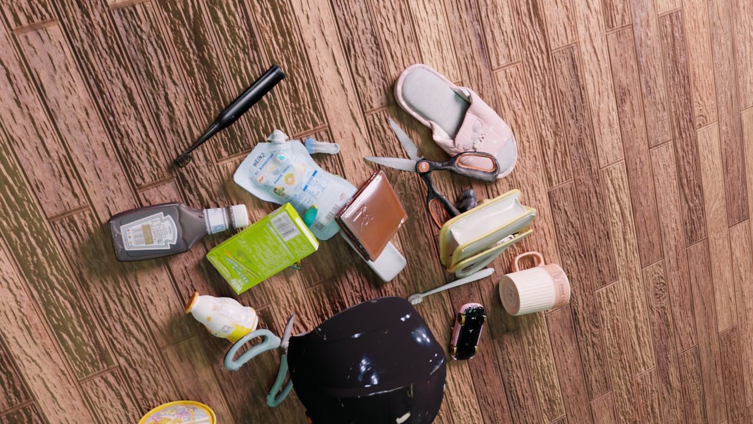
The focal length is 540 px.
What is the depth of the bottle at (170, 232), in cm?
81.7
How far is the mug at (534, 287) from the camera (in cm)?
103.0
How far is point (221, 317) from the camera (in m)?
0.821
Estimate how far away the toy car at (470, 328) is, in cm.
102.5
